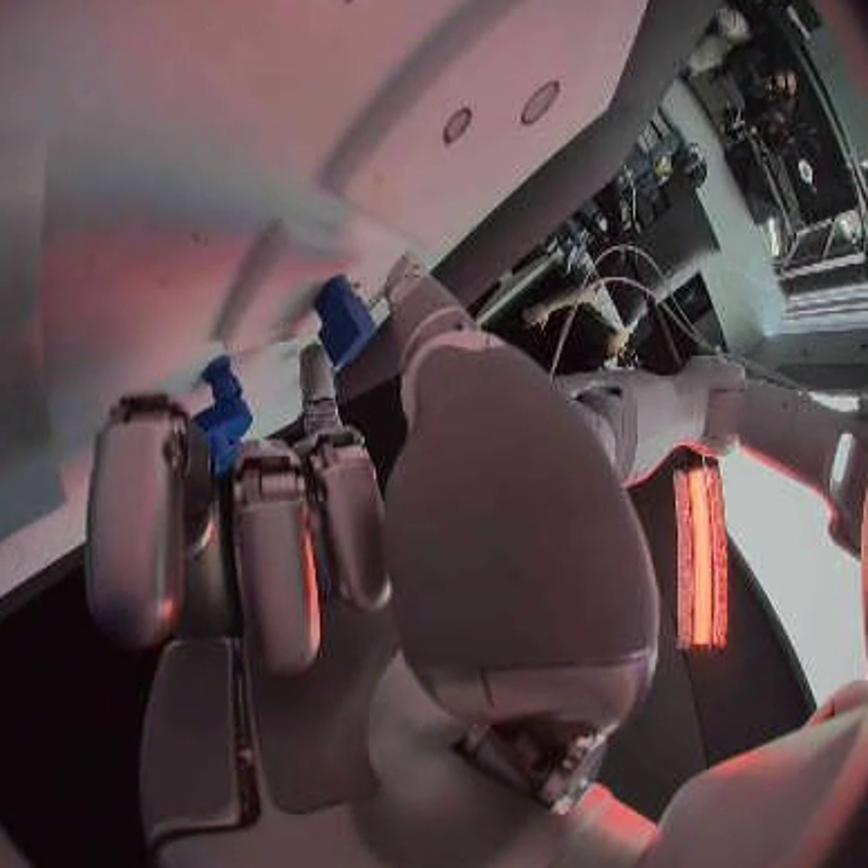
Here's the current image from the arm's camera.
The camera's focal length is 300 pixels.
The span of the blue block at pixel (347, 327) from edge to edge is 22 millimeters.
